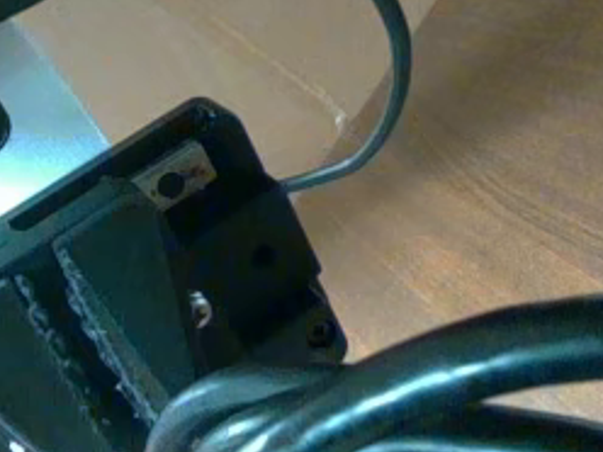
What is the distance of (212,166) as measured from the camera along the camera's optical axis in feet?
0.57

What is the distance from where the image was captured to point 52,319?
0.14 m

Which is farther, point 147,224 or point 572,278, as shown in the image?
point 572,278

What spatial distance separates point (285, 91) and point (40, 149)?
842mm

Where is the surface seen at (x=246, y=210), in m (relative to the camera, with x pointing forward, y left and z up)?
(0.176, 0.012, 0.003)

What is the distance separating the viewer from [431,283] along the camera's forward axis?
28.45 inches

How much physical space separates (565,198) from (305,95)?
0.44 m

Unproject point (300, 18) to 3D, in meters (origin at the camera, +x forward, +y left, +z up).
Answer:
(0.966, 0.001, 0.251)

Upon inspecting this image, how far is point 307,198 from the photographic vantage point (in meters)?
1.03

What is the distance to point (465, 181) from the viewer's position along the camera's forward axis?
762 millimetres

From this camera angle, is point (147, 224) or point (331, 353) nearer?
point (147, 224)

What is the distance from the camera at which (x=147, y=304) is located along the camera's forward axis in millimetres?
135

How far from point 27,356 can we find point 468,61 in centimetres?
79.9

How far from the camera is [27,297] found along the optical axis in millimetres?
140

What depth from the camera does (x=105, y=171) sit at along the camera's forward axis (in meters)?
0.17

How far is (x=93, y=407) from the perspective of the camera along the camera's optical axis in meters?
0.13

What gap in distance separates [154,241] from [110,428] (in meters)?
0.03

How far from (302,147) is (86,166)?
2.831ft

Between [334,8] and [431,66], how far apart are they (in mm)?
143

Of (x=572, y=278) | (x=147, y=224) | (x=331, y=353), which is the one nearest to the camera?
(x=147, y=224)

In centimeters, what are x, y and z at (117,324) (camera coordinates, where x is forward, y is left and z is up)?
(13.3, 3.1, -1.7)

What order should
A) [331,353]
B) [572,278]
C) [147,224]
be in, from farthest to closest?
[572,278], [331,353], [147,224]
